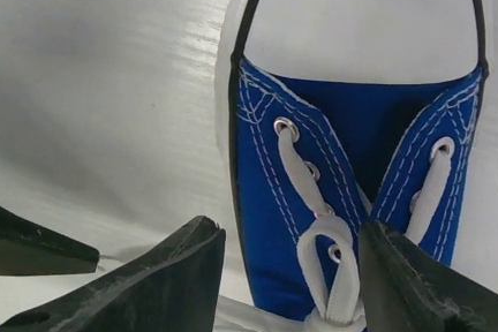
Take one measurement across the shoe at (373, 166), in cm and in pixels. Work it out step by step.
Physical size ≈ 8.0 cm
Endpoints: (230, 165), (466, 167)
Size in the image = √((466 − 230)² + (167 − 165)²) = 236 px
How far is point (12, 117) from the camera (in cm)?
20.6
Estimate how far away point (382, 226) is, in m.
0.135
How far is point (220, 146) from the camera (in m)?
0.204
